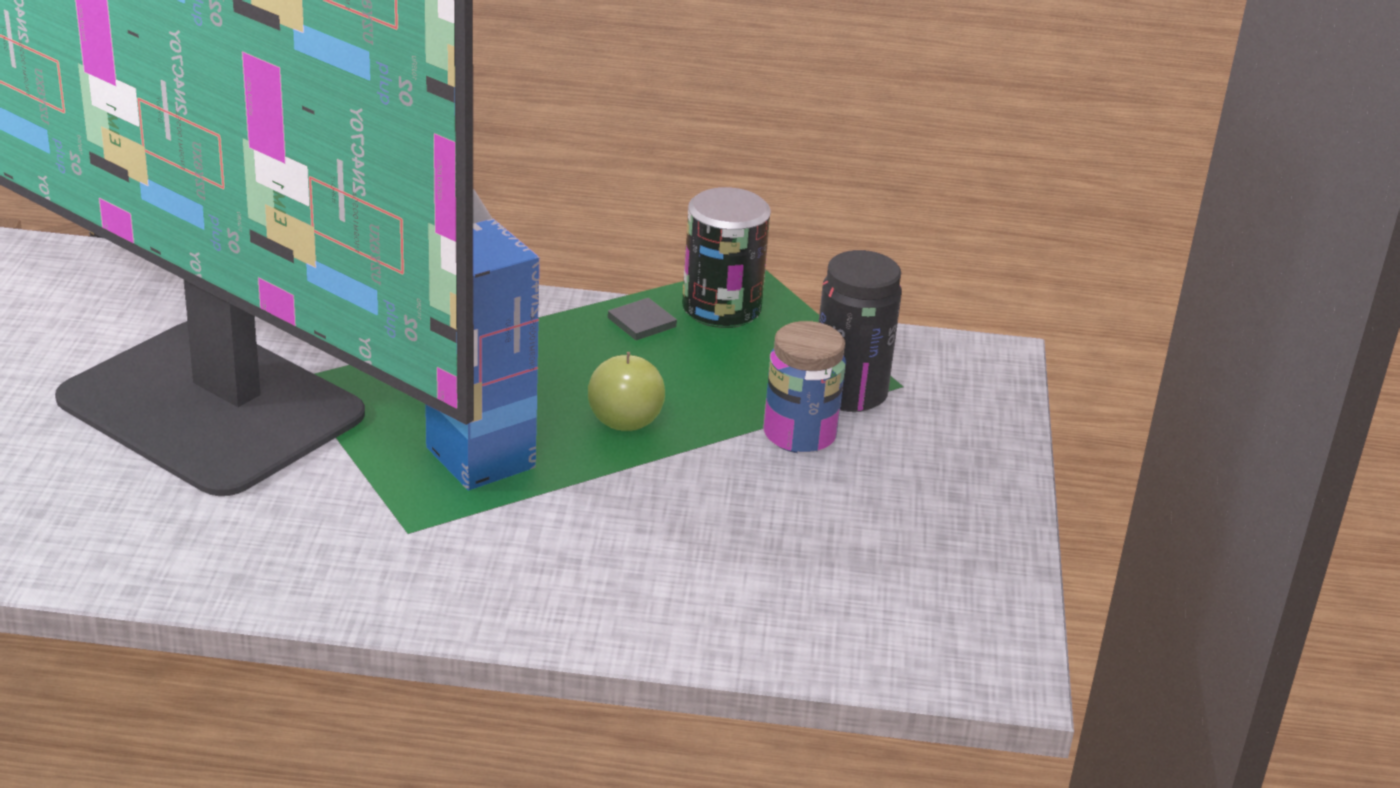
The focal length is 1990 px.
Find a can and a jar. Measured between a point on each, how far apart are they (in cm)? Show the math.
Can: at (725, 257), depth ≈ 177.3 cm
Jar: at (804, 387), depth ≈ 161.7 cm
Difference in the image plane ≈ 13.2 cm
Depth difference = 177.3 - 161.7 = 15.6 cm
Distance = sqrt(difference in the image plane^2 + depth difference^2) = sqrt(13.2^2 + 15.6^2) = 20.4 cm
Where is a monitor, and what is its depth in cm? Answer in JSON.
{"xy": [257, 207], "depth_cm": 150.0}
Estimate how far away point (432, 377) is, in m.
1.456
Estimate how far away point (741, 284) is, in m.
1.792
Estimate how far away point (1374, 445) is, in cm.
333.7
